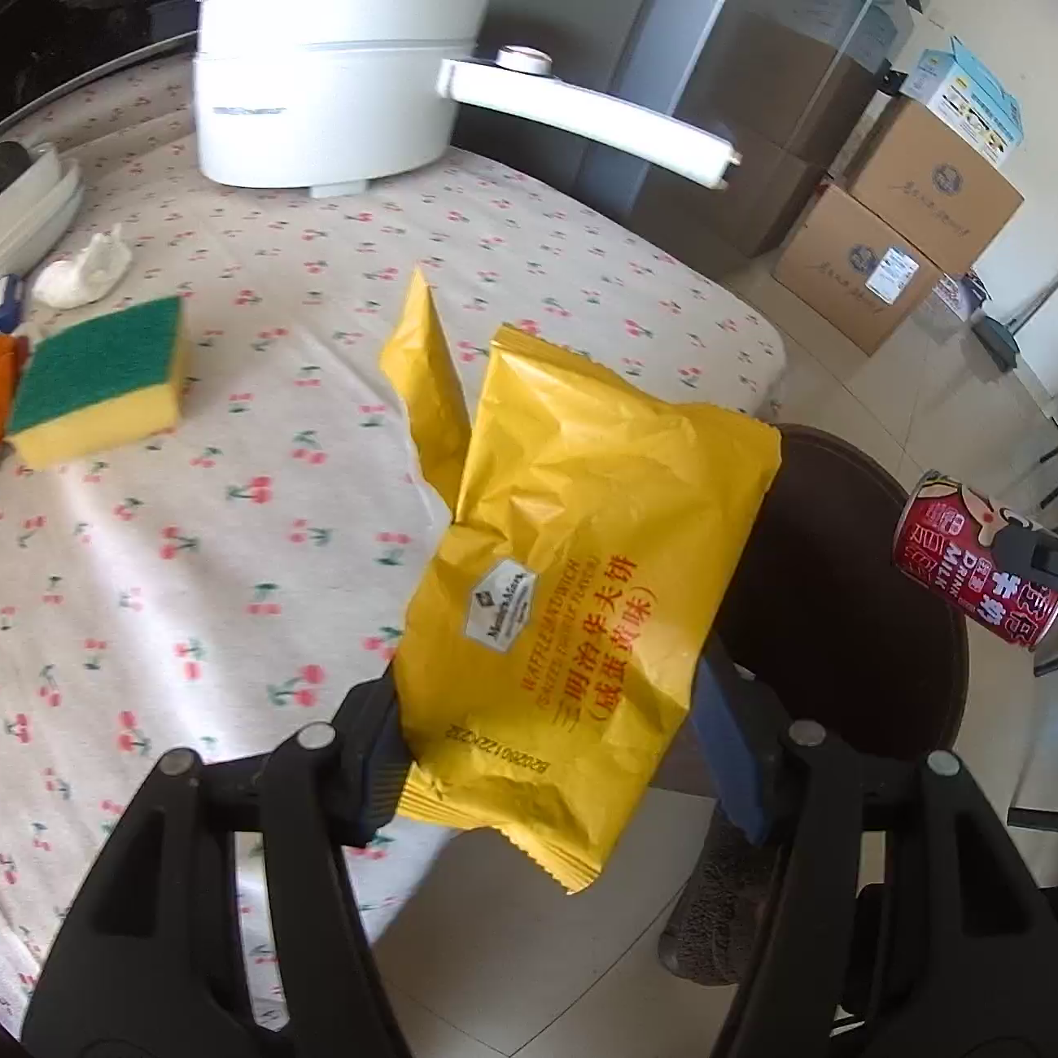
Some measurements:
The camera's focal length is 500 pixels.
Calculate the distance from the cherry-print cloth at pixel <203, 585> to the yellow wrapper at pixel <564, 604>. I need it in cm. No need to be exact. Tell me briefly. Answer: Estimated: 13 cm.
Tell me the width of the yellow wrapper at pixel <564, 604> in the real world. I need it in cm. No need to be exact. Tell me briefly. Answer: About 6 cm across.
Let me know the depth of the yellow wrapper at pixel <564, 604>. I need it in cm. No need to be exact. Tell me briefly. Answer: Approximately 10 cm.
